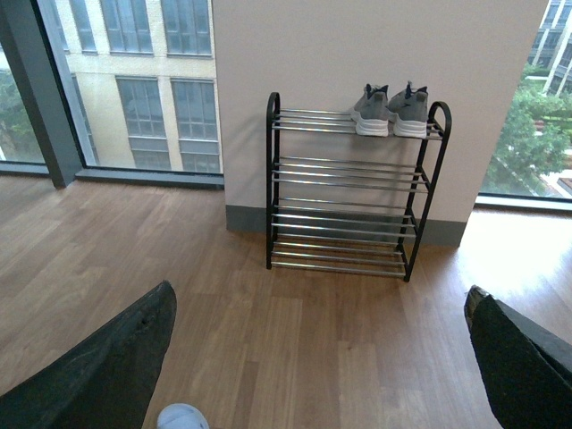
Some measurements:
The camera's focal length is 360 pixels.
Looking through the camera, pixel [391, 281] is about 118.1cm away.
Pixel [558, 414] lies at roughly 6.9cm from the camera.
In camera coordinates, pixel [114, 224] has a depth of 143.1cm.
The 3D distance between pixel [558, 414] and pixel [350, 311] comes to 102.6cm.
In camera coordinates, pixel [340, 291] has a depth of 112.7cm.
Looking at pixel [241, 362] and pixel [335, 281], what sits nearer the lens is pixel [241, 362].
